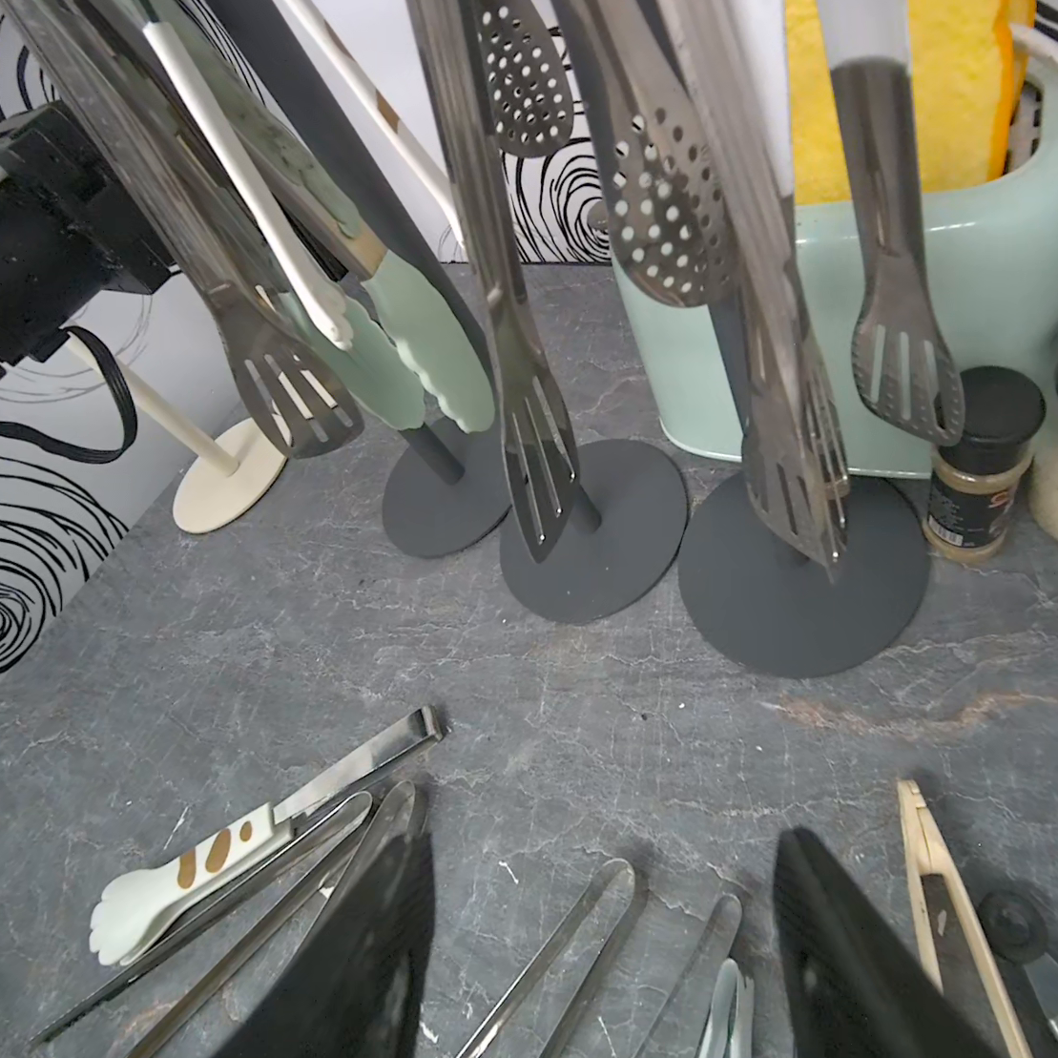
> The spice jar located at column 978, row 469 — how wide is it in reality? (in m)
0.039
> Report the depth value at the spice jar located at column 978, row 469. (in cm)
28.2
